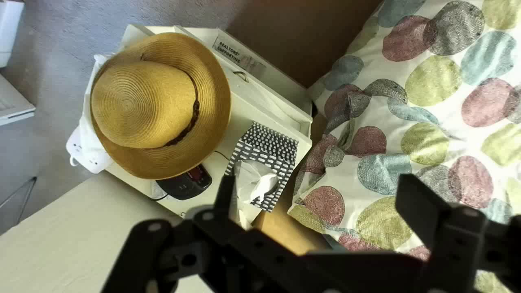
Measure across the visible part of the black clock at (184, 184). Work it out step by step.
Physical size ~ 11.6 cm
Edges: (165, 192), (210, 175)
Size in pixels = sqrt((210 - 165)**2 + (192 - 175)**2) = 48 px
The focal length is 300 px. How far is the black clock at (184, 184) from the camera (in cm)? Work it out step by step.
Depth = focal length * physical size / size in pixels = 300 * 11.6 / 48 = 72.5 cm
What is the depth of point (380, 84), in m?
0.883
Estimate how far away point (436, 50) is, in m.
0.823
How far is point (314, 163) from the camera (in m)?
0.879
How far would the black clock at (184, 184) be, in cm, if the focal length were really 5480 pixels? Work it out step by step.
Depth = focal length * physical size / size in pixels = 5480 * 11.6 / 48 = 1324.3 cm
